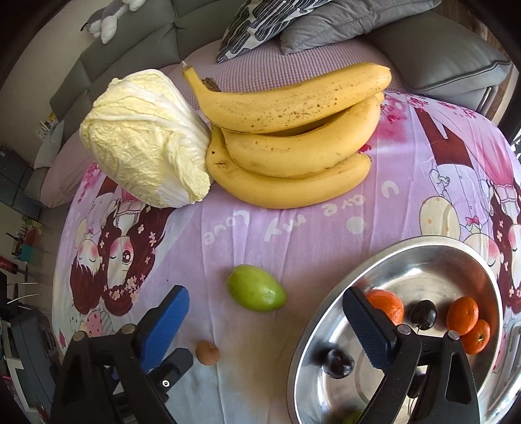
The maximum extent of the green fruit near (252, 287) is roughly 5.1 cm.
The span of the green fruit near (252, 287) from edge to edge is 3.6 cm.
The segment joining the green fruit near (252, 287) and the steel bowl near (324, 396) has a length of 12.9 cm.
